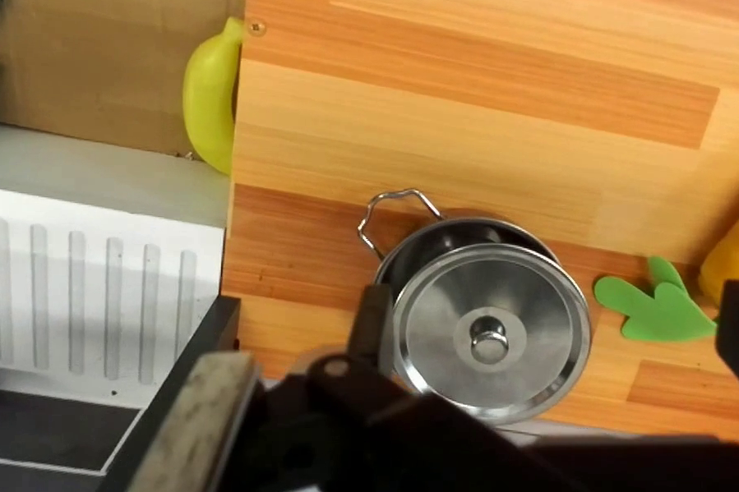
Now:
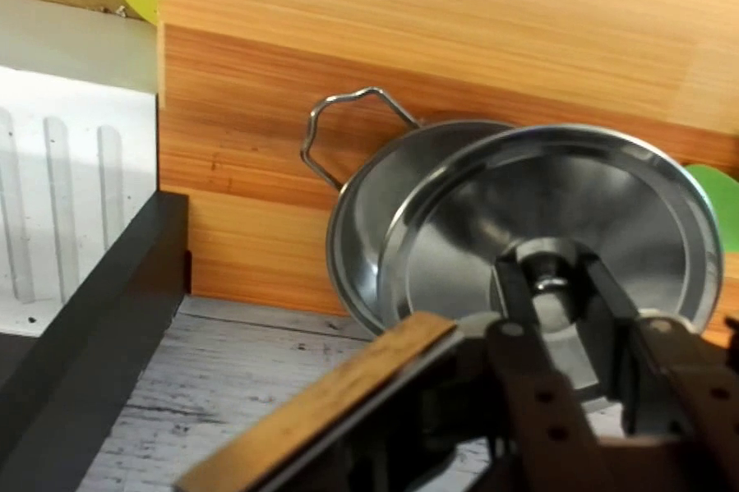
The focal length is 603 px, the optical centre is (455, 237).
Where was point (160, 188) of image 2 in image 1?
[221, 293]
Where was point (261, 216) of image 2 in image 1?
[293, 313]
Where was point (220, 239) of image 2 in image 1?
[262, 330]
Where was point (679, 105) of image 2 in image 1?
[593, 235]
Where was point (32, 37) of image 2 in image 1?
[134, 184]
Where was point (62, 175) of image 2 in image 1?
[152, 284]
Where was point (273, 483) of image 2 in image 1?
on the gripper
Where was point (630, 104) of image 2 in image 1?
[558, 234]
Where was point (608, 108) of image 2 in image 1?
[542, 237]
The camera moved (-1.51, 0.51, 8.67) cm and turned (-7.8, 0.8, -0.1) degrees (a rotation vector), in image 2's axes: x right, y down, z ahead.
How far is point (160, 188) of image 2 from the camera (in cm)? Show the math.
Match in image 1: (221, 293)
Lens distortion: small
Without the rotation = (221, 293) rotated by (7.8, -0.8, 0.1) degrees = (212, 210)
Parallax in x = 212 − 160 = 52 px
Pixels from centre = 212 − 455 = -243 px
Depth = (focal length × move right − pixels from centre × move ahead) / parallax = (603 × (-1.51) − (-243) × 8.67) / 52 = (-910.53 − (-2106.81)) / 52 = 1196.28 / 52 = 23.0 cm
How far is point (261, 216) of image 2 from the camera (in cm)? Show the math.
Match in image 1: (293, 313)
Lens distortion: small
Without the rotation = (293, 313) rotated by (7.8, -0.8, 0.1) degrees = (285, 230)
Parallax in x = 285 − 261 = 24 px
Pixels from centre = 285 − 455 = -170 px
Depth = (focal length × move right − pixels from centre × move ahead) / parallax = (603 × (-1.51) − (-170) × 8.67) / 24 = (-910.53 − (-1473.9)) / 24 = 563.37 / 24 = 23.5 cm
